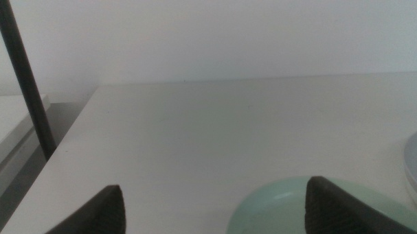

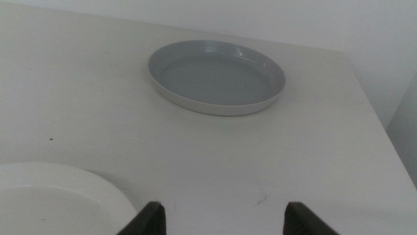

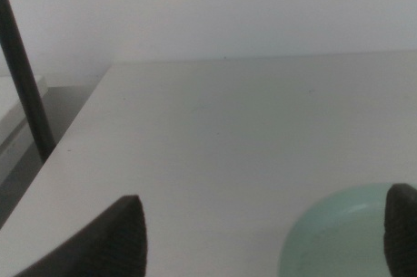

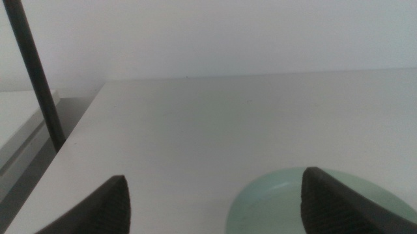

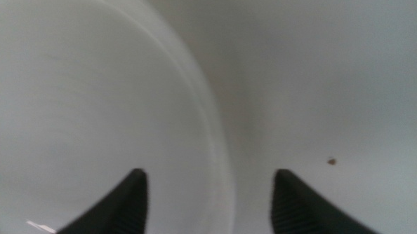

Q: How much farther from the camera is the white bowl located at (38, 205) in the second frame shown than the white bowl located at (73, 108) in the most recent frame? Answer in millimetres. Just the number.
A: 92
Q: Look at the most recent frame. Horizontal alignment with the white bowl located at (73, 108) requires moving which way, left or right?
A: left
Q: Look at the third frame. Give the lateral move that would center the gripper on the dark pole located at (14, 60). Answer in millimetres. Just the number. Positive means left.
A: 222
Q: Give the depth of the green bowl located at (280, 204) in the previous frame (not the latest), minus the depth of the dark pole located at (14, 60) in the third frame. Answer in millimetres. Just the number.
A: -62
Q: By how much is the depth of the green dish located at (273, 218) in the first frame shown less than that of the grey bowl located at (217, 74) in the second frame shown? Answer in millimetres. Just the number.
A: 175
